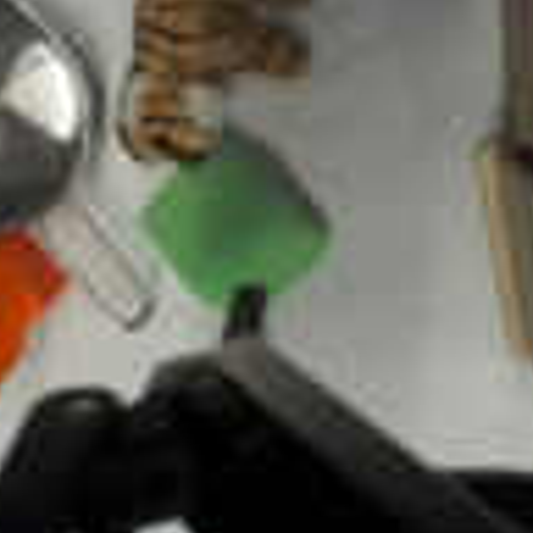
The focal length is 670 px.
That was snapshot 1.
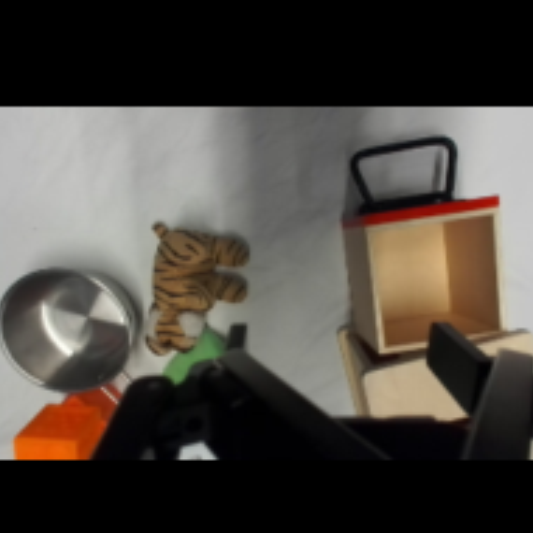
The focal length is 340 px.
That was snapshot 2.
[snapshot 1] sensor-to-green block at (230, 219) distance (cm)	38.6
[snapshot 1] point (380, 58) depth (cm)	38.9
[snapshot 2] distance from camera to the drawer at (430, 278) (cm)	37.9
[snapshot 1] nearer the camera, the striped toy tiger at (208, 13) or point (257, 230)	striped toy tiger at (208, 13)
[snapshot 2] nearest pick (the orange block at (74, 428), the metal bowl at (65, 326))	orange block
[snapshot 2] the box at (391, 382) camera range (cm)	29.4
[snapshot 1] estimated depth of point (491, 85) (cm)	39.3
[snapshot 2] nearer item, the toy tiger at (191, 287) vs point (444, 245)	toy tiger at (191, 287)
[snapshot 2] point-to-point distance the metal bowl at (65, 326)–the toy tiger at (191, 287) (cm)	18.5
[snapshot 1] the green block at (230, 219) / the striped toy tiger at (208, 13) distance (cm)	11.6
